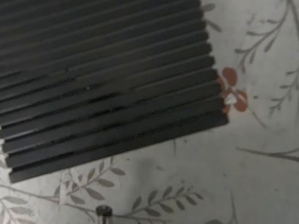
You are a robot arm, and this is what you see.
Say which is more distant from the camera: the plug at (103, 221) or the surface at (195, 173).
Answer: Of the plug at (103, 221) and the surface at (195, 173), the one farther from the camera is the surface at (195, 173).
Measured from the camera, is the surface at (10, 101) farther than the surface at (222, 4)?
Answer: no
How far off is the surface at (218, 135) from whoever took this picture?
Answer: Along the camera's viewing axis, the surface at (218, 135) is 10.9 cm out.
